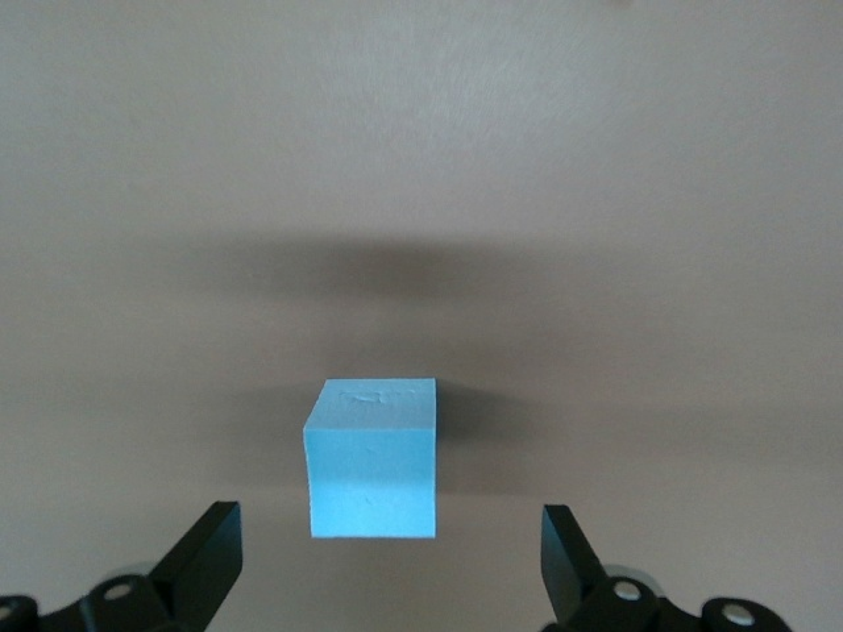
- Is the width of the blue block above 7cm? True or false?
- False
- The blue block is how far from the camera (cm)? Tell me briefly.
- Looks like 20.8cm.
